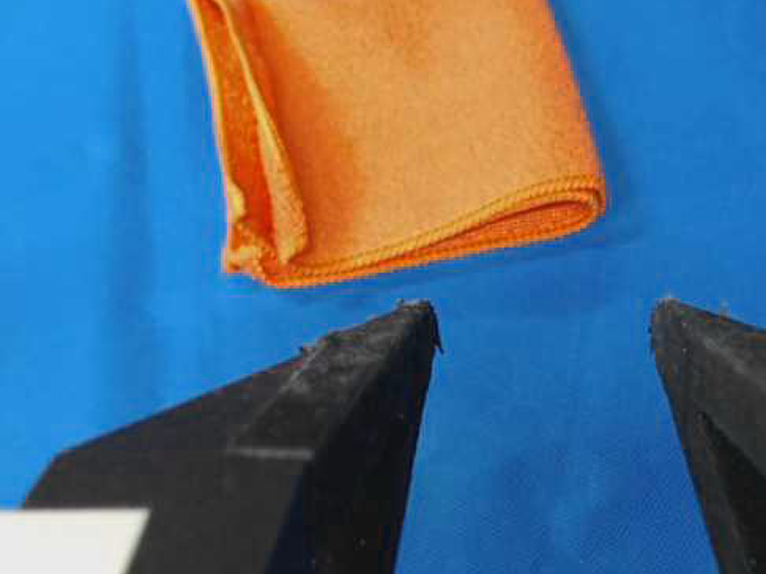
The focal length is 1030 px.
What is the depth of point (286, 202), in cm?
34.5
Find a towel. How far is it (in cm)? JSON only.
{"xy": [401, 123], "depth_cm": 38.3}
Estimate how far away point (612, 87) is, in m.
0.405
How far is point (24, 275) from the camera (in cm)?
37.1
